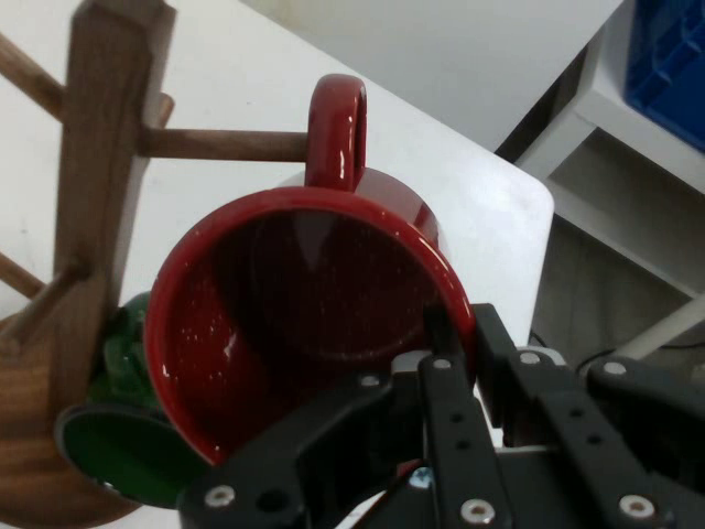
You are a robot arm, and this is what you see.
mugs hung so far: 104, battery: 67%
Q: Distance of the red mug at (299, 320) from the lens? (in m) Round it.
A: 0.25
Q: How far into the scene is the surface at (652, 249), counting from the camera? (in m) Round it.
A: 1.35
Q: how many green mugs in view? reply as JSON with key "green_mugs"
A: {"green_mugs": 1}
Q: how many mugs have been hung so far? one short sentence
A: 104 mugs have been hung so far.
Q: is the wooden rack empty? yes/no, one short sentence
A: No, there's a mug hanging on one of its pegs.
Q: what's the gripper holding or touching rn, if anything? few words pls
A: rim of the red mug
